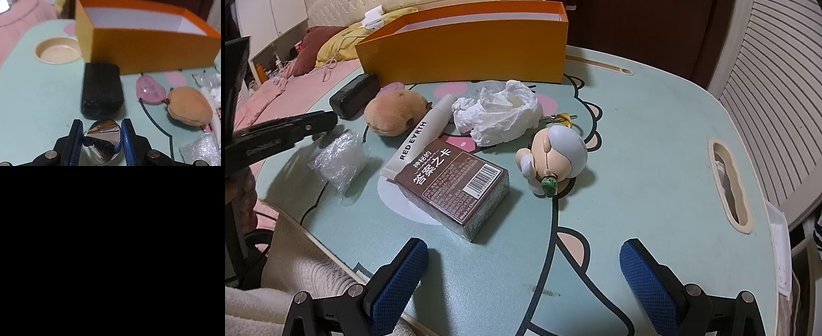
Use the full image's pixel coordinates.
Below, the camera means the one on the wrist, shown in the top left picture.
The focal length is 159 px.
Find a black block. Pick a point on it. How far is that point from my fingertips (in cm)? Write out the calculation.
Where the fingertips would meet: at (101, 124), depth ≈ 13.1 cm
Black block: at (102, 92), depth ≈ 14.1 cm
Forward = object depth − fingertip depth = 14.1 − 13.1 = 1.0 cm
Right of the fingertips ≈ 0.1 cm
Down from the fingertips ≈ -2.6 cm
Straight-line distance = √(forward² + right² + down²) = √(1.0² + 0.1² + (-2.6)²) = 2.8 cm
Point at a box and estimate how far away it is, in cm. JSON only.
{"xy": [148, 46], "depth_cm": 17.9}
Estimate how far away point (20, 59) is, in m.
0.210
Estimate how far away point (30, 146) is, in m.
0.123
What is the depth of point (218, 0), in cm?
63.2
